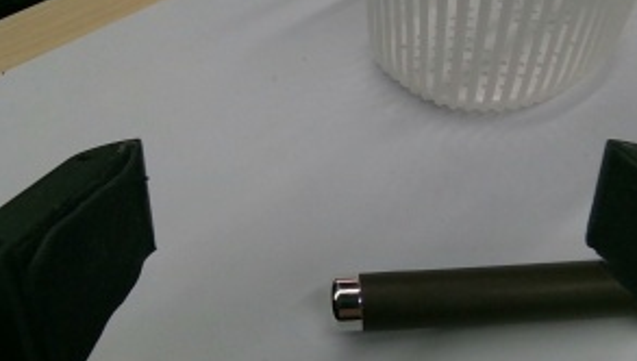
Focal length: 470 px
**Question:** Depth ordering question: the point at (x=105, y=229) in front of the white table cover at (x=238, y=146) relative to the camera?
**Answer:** yes

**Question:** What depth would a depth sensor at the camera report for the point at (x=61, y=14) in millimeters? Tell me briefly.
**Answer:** The camera depth at the point at (x=61, y=14) is 338mm.

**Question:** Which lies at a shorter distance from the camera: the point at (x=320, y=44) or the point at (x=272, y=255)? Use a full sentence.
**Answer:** In this photo, of the point at (x=320, y=44) and the point at (x=272, y=255), the one closer to the camera is the point at (x=272, y=255).

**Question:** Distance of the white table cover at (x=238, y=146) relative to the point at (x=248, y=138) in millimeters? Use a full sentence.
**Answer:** Going straight from the point at (x=248, y=138) to the white table cover at (x=238, y=146) covers 7mm.

